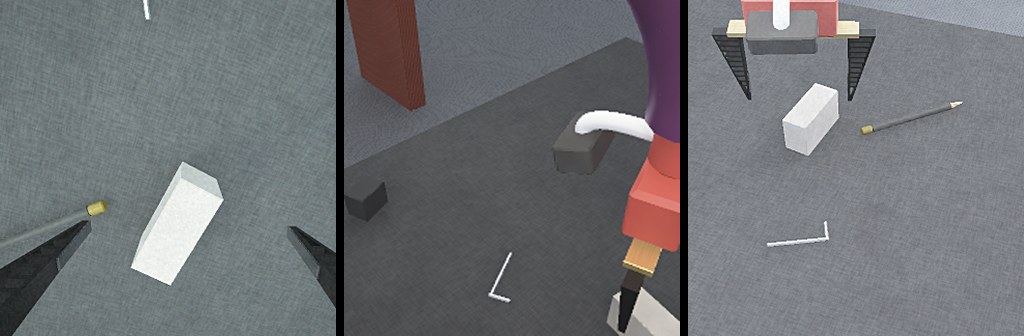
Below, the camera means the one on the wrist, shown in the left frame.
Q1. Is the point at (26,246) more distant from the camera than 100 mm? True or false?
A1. True.

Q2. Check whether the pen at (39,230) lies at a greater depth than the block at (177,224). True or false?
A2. True.

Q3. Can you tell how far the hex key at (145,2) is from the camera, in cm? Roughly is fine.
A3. Approx. 17 cm.

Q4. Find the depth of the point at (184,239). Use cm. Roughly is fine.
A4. Approx. 17 cm.

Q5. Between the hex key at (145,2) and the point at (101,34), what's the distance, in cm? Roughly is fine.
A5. Approx. 4 cm.

